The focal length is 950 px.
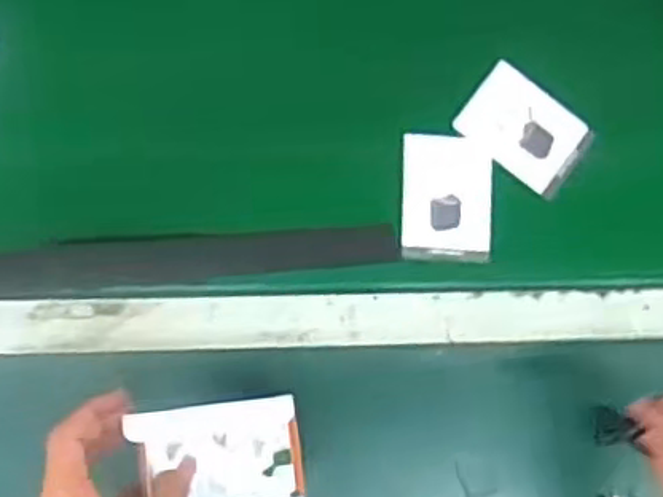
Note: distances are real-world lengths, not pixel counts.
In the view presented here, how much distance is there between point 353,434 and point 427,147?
234mm

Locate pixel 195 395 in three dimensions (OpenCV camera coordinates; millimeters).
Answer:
(-100, 110, 716)

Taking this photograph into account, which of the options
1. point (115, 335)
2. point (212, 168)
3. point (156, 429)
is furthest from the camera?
point (212, 168)

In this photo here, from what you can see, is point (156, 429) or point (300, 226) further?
point (300, 226)

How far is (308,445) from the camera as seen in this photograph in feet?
2.339

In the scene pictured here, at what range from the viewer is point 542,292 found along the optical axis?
2.450ft

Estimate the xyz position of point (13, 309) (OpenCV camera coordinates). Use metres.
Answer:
(-0.228, 0.045, 0.717)

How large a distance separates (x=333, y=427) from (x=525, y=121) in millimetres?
291

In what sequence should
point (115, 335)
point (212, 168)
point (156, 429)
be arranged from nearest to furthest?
point (156, 429)
point (115, 335)
point (212, 168)

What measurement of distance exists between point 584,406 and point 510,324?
0.089m

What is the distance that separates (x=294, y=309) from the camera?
72.7 centimetres

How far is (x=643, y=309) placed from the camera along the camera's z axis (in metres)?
0.740

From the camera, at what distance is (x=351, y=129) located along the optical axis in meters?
0.800

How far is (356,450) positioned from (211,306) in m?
0.153

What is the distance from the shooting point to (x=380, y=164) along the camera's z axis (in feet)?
2.525

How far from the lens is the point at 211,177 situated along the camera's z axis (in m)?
0.792

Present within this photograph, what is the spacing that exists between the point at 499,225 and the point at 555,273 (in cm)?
5.9

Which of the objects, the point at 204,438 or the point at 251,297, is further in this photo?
the point at 251,297

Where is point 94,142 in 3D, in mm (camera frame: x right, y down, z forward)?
(-192, -86, 815)

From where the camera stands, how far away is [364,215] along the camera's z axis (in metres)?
0.761

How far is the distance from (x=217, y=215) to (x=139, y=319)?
0.111m

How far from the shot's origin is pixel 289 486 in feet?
1.965

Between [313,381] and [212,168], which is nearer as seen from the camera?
[313,381]
